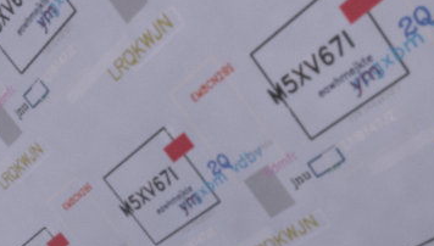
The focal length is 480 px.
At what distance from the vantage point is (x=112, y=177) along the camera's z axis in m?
0.12

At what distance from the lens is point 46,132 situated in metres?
0.13

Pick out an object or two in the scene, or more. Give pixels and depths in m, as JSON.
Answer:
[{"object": "book", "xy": [278, 178], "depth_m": 0.102}]

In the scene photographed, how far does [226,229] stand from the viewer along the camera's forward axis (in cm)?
11.2

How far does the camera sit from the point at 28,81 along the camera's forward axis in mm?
128

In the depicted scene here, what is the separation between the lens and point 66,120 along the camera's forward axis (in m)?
0.13
